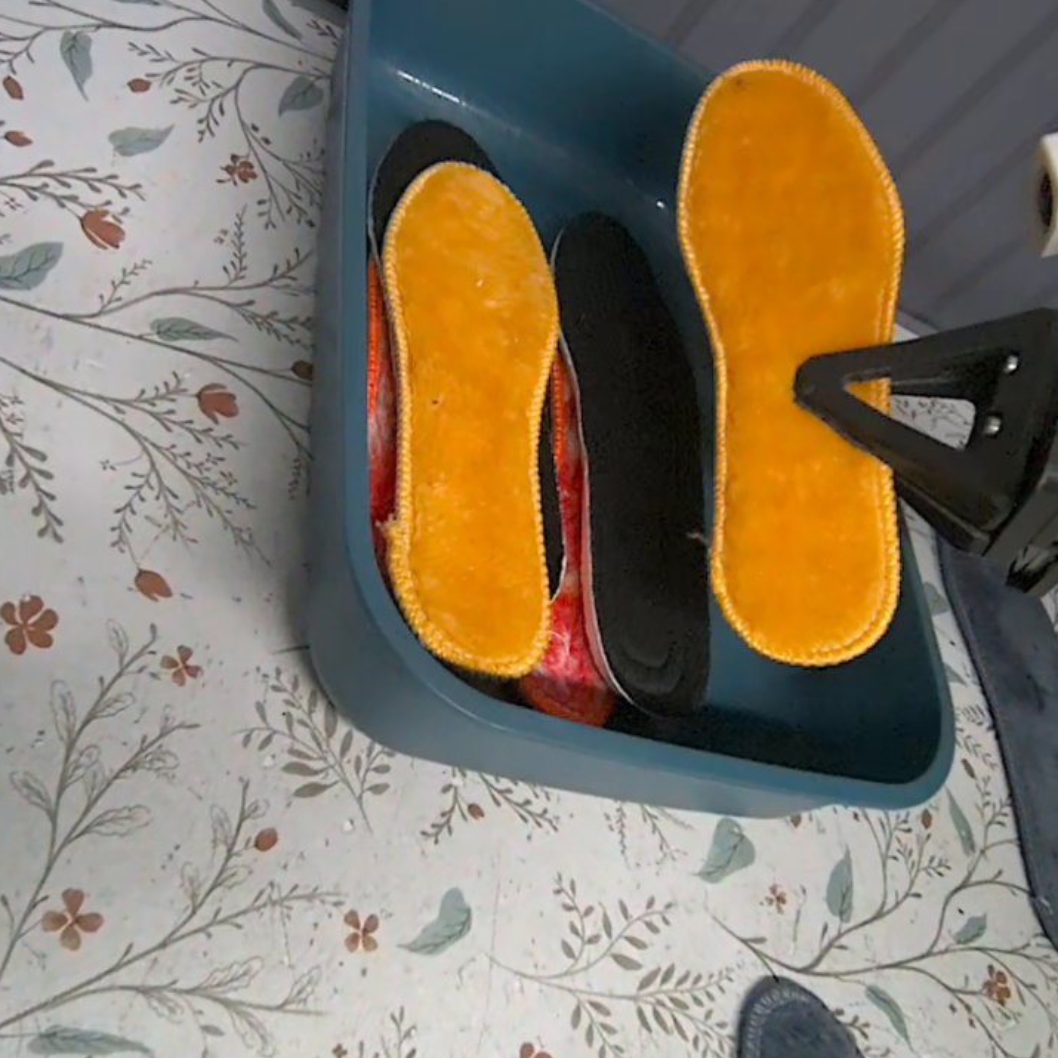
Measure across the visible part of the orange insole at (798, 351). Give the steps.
Actual size ≈ 22.1 cm
Opposite edges: (781, 62), (817, 665)
Size in the image = √((817 − 781)² + (665 − 62)²) = 604 px
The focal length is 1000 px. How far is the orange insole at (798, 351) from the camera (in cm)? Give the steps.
Distance = focal length × actual size / size in the image = 1000 × 22.1 / 604 = 36.6 cm
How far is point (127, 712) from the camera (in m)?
0.29
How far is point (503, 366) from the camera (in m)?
0.37
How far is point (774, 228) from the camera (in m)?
0.37
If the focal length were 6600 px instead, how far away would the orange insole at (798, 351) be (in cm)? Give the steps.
Distance = focal length × actual size / size in the image = 6600 × 22.1 / 604 = 241.5 cm
